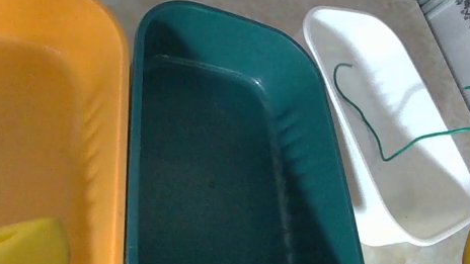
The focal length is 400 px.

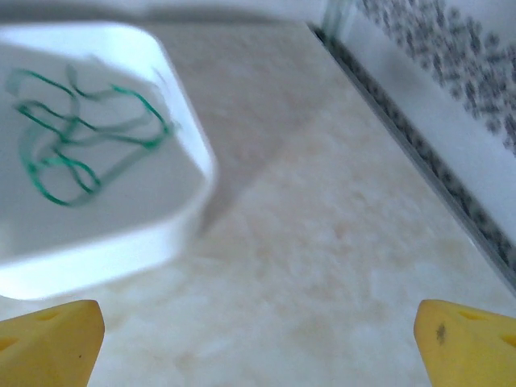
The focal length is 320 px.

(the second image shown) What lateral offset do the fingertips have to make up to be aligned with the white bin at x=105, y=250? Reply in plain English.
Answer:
Seen from the wrist camera, the white bin at x=105, y=250 is offset from the fingertips by 3.1 inches to the left.
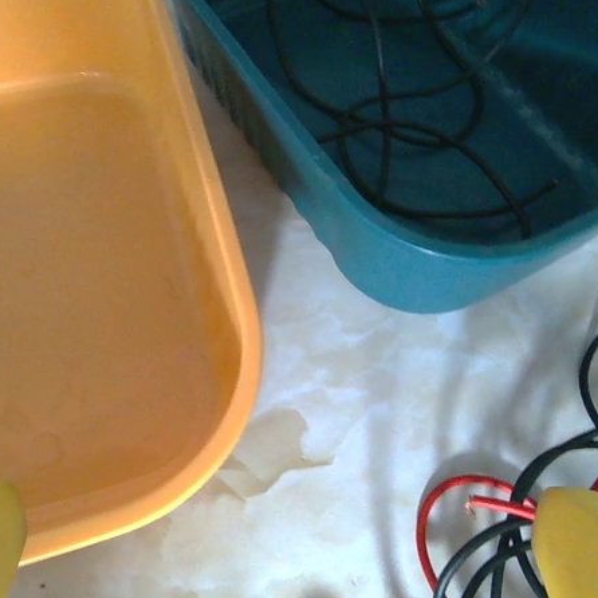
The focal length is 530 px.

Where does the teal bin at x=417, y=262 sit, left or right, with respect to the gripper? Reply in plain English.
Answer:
The side of the gripper that the teal bin at x=417, y=262 is on is the right.
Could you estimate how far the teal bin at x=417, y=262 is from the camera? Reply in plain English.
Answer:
The depth at the teal bin at x=417, y=262 is 6.6 inches.
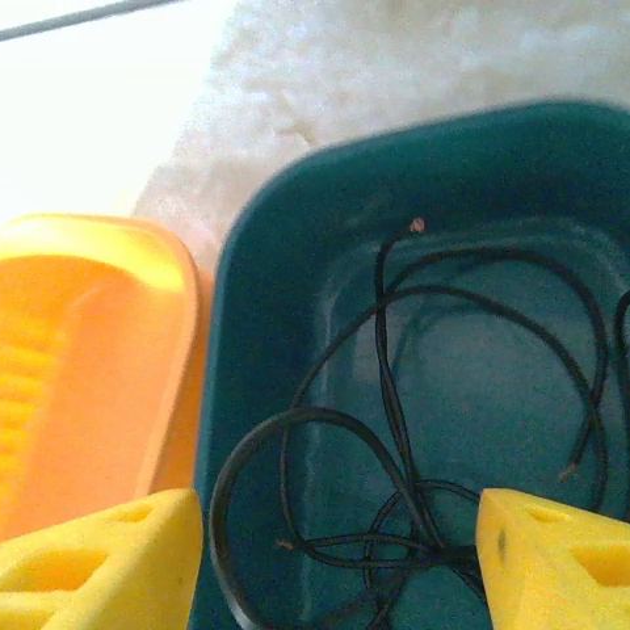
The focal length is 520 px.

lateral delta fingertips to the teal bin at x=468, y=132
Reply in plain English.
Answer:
The sideways correction needed to align the end effector with the teal bin at x=468, y=132 is 1.8 inches to the right.
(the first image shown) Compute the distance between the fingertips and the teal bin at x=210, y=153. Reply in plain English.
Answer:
The gap from the gripper tips to the teal bin at x=210, y=153 is around 9.2 inches.
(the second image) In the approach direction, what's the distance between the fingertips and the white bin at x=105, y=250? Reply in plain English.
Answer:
In the gripper's forward direction, the gap from the tips to the white bin at x=105, y=250 measures 2.6 inches.
